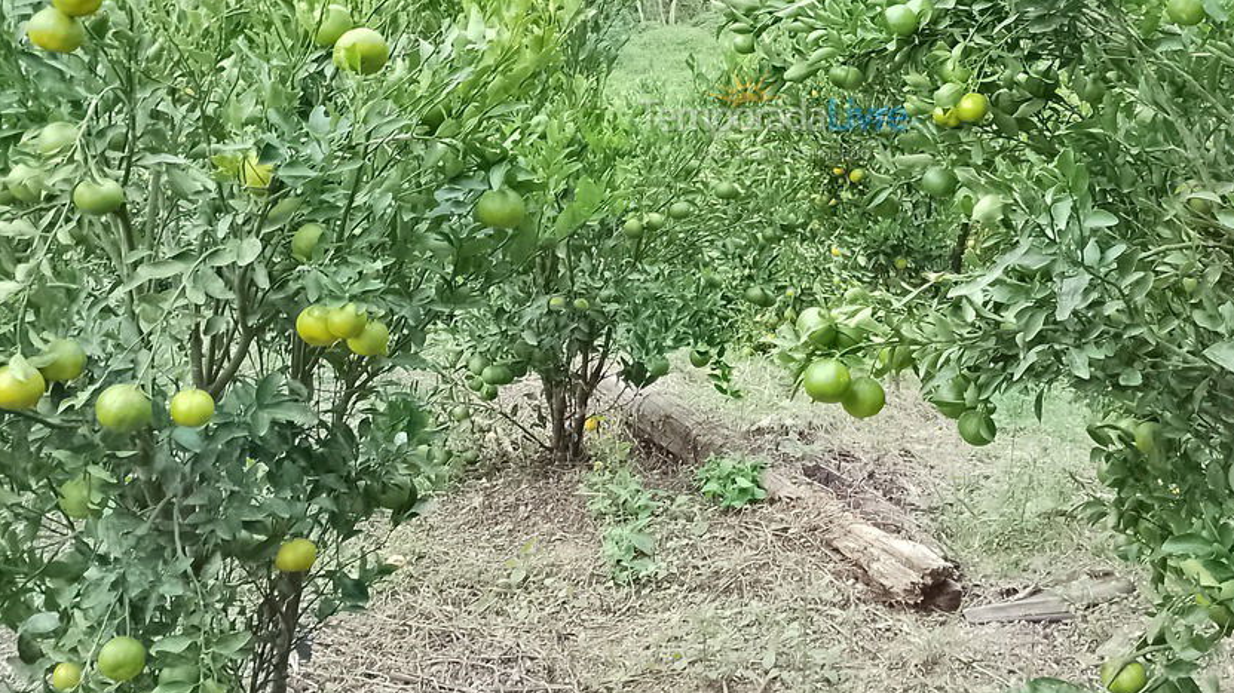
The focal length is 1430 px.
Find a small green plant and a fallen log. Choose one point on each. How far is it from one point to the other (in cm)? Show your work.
Small green plant: at (624, 518), depth ≈ 303.8 cm
Fallen log: at (814, 503), depth ≈ 304.7 cm
Gap across the image ≈ 40.4 cm
Depth gap = 304.7 - 303.8 = 0.9 cm
Distance = sqrt(gap across the image^2 + depth gap^2) = sqrt(40.4^2 + 0.9^2) = 40.4 cm
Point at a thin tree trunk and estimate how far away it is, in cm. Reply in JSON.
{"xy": [285, 646], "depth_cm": 181.5}
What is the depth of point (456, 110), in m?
1.592
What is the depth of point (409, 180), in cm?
158.5
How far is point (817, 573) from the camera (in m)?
2.839
